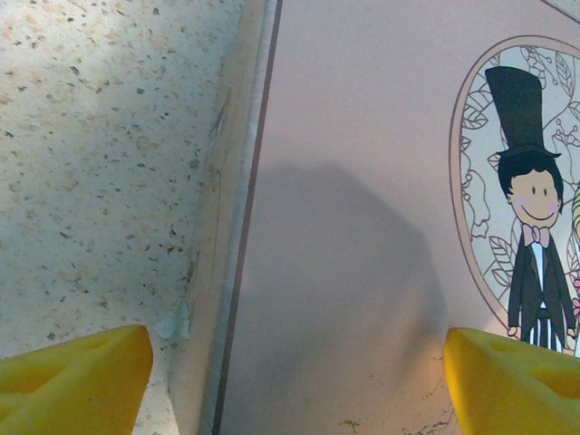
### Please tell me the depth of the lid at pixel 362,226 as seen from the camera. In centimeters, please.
~9.6 centimeters.

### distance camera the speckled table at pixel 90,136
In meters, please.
~0.144 meters.

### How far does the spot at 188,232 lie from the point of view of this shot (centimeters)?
~15.4 centimeters.

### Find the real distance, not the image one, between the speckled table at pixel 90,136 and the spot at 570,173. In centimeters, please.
~18.7 centimeters.

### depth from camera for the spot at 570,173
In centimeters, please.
~12.9 centimeters.

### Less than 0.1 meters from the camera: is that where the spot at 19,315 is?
No.

